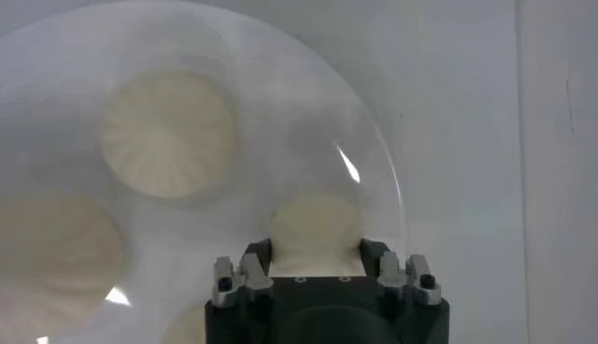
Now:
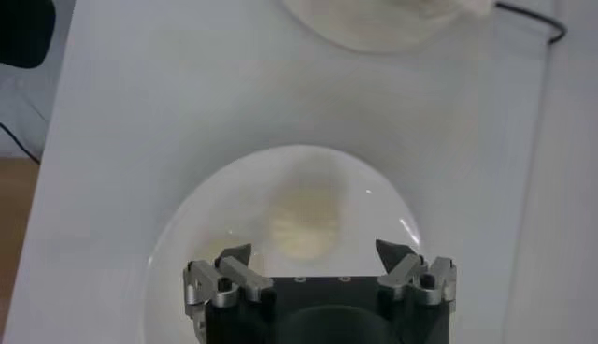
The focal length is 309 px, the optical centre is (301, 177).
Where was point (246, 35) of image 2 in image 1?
out of view
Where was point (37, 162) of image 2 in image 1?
out of view
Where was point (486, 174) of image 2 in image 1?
[457, 24]
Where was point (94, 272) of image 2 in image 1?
out of view
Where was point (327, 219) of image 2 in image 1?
[217, 126]
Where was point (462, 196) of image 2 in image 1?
[428, 62]
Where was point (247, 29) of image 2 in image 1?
out of view
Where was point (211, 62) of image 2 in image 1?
out of view
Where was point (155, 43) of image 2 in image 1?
out of view
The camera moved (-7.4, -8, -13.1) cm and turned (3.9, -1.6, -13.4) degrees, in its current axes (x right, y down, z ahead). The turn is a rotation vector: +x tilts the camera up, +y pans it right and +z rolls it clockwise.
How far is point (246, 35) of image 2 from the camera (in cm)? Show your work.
Match in image 1: out of view, so can't triangulate
Depth ≈ 32.6 cm
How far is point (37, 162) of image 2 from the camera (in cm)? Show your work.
Match in image 1: out of view, so can't triangulate
Depth ≈ 76.8 cm
